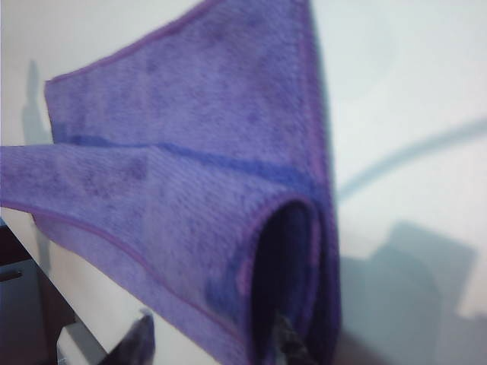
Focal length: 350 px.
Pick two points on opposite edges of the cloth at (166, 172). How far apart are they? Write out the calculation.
True size ≈ 14.9 cm
Edges: (161, 28), (173, 324)
Size in pixels = √((173 - 161)² + (324 - 28)²) = 296 px
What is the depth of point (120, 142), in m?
0.212
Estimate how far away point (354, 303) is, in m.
0.110
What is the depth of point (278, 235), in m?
0.120
